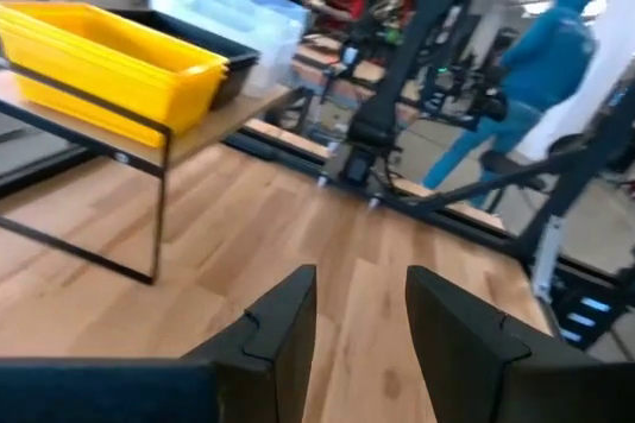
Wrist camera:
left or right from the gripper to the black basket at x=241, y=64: Left.
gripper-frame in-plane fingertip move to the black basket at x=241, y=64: Left by 12.5 cm and up by 7.1 cm.
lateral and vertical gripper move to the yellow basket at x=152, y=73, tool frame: Left by 15.0 cm and up by 5.9 cm.
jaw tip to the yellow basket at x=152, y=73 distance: 27.0 cm.
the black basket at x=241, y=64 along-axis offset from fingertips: 41.6 cm.
